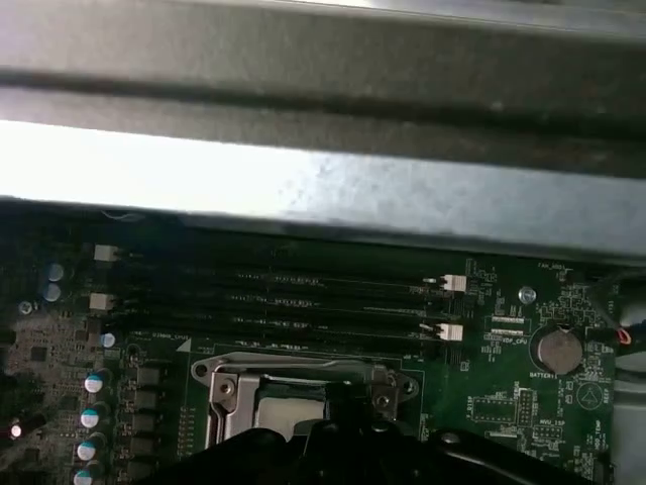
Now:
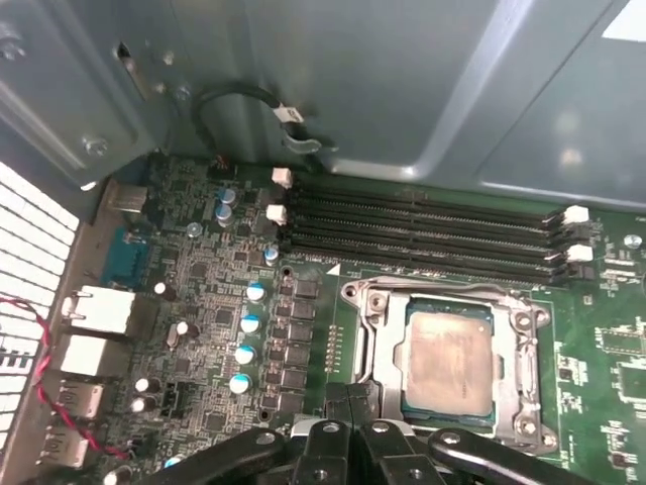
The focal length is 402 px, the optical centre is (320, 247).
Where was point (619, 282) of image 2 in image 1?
[503, 343]
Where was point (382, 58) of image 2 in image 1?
hidden
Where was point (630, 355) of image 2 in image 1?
[501, 423]
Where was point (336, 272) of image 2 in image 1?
[187, 348]
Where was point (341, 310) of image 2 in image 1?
[193, 390]
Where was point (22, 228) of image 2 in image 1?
out of view
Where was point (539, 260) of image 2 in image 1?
[412, 327]
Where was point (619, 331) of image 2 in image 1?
[493, 399]
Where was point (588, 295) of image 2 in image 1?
[466, 361]
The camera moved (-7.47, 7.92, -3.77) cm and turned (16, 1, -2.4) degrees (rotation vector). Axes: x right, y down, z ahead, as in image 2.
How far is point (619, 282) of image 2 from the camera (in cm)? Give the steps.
Match in image 1: (503, 343)
Lens distortion: small
With the camera's turn undone = (503, 343) rotated by (-16, -1, 2.4) degrees = (509, 481)
Shift in y = 481 - 282 = 199 px
Pixels from centre = 481 - 247 = 234 px
Depth = (focal length × move down - pixels from centre × move ahead) / shift = (402 × 7.92 - 234 × (-3.77)) / 199 = (3183.84 - (-882.18)) / 199 = 4066.02 / 199 = 20.4 cm
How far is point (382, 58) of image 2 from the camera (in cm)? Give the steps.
Match in image 1: hidden, so can't triangulate
Depth ≈ 14.4 cm
